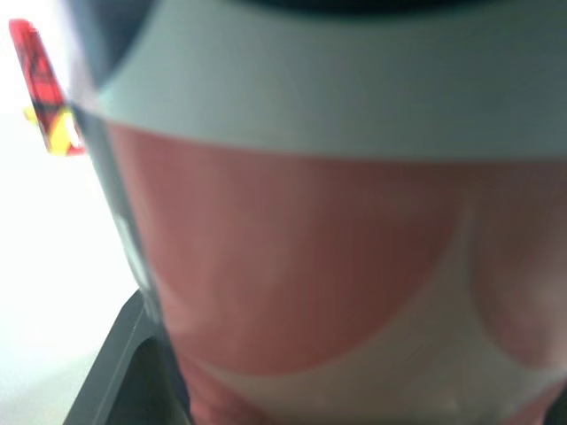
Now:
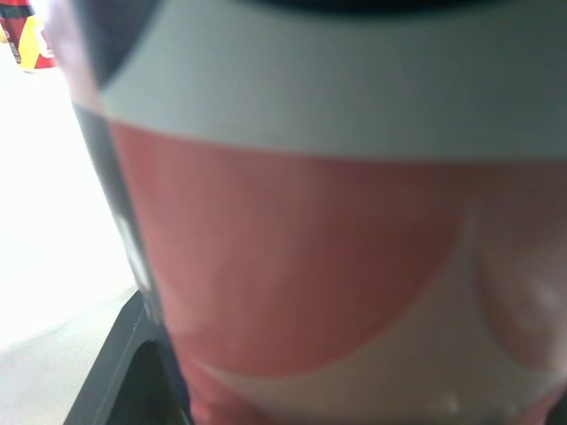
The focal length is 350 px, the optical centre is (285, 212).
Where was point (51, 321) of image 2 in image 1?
out of view
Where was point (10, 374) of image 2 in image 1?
out of view
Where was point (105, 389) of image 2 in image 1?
on the gripper
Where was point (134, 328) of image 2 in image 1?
on the gripper
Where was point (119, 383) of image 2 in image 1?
on the gripper
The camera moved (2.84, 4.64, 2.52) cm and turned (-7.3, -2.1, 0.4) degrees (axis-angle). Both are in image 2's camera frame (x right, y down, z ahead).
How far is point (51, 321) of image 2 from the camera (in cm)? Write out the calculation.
Same point in image 1: out of view, so can't triangulate
Estimated depth ~ 12.7 cm
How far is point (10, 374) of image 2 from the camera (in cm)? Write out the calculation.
Same point in image 1: out of view, so can't triangulate
Estimated depth ~ 11.0 cm
